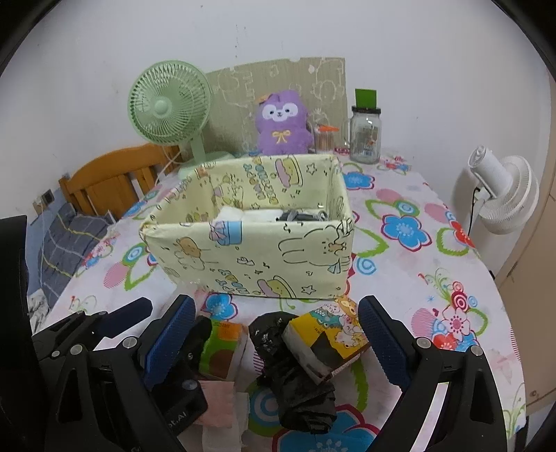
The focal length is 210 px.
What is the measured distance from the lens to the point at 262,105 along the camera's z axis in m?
0.49

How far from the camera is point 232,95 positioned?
526 millimetres

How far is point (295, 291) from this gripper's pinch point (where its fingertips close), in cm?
7.3

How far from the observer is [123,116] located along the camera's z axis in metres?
0.56

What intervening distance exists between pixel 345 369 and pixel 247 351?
3.53 inches

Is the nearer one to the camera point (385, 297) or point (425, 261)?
point (385, 297)

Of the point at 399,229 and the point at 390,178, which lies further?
the point at 390,178

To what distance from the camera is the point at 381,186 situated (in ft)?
1.24

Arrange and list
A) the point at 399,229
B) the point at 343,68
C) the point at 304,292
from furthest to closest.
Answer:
the point at 343,68 → the point at 399,229 → the point at 304,292

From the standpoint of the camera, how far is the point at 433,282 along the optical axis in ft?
0.65

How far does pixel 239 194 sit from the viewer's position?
1.005ft

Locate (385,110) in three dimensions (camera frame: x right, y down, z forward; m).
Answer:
(0.320, -0.376, 0.486)

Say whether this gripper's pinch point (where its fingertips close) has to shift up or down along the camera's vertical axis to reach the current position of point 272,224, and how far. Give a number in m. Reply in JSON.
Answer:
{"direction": "up", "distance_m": 0.046}

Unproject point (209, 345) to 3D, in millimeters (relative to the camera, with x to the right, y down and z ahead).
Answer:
(-56, 91, 159)

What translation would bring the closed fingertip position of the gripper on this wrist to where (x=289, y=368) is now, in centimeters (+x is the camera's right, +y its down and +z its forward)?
(0.9, 5.9, 0.7)

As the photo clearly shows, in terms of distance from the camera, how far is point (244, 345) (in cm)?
17.7

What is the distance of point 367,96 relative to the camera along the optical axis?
373 mm

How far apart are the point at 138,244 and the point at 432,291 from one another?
0.45 metres

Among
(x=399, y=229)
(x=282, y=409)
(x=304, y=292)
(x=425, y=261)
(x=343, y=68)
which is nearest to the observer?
(x=282, y=409)

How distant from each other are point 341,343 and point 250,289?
107mm

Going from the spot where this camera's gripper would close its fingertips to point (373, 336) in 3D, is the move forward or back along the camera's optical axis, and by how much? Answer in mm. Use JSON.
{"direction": "back", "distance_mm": 38}

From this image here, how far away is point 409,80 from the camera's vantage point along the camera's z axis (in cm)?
40.4

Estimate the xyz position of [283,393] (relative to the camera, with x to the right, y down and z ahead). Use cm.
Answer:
(0.5, 10.5, 11.7)

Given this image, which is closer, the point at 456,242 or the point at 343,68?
the point at 456,242

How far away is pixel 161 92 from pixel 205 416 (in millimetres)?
534

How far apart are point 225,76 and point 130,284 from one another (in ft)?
1.95

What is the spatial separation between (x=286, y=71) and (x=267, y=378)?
0.66 m
